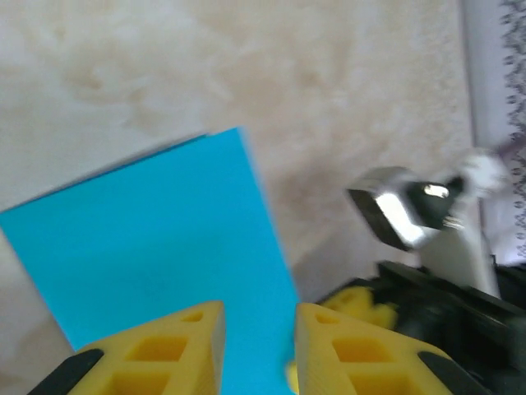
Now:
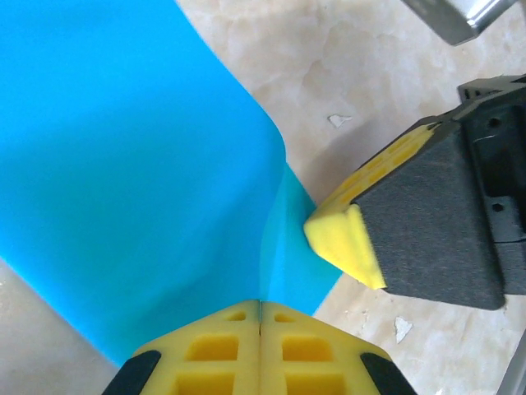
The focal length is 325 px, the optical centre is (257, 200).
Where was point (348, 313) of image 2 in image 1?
out of view
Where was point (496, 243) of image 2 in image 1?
out of view
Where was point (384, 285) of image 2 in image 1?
out of view
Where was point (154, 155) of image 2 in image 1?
hidden
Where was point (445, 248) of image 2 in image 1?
out of view
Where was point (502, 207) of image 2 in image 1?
out of view
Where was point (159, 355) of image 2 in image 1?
on the gripper
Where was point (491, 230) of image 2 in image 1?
out of view
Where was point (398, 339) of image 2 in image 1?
out of view
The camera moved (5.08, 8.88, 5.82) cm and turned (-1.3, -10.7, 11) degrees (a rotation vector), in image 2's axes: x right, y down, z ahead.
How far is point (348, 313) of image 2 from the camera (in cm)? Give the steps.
Same point in image 1: out of view, so can't triangulate
Estimated depth ≈ 15.4 cm
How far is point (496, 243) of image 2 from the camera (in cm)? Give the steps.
Same point in image 1: out of view, so can't triangulate
Estimated depth ≈ 10.1 cm
